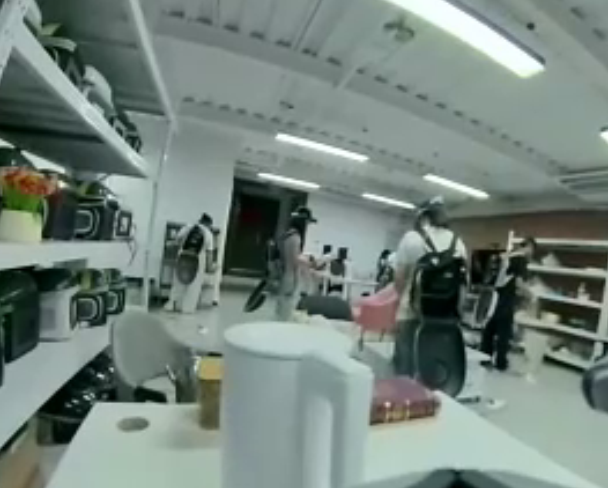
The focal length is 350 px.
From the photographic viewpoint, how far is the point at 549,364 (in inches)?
149.91

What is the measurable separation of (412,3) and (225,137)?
195.23 inches

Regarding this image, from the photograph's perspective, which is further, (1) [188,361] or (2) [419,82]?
(2) [419,82]

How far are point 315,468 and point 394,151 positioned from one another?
555.3 centimetres

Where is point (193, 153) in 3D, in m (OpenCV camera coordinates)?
(-1.895, -1.507, 6.229)

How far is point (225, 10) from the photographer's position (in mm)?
2895

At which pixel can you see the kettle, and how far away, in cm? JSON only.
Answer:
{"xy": [290, 419], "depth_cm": 30.5}

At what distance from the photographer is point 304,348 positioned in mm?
327

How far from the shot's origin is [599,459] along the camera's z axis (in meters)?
1.483

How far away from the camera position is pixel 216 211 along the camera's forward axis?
6.347 metres

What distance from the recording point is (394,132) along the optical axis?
4710 mm

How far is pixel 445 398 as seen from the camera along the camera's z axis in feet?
2.557

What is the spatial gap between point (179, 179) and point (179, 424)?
6.051m

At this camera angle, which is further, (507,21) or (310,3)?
(310,3)

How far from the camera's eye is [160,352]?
1473 mm

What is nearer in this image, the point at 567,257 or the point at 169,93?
the point at 567,257

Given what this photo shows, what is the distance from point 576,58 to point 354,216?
4.371 metres

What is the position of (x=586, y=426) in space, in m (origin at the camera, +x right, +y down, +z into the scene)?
(2.214, 1.507, 1.945)
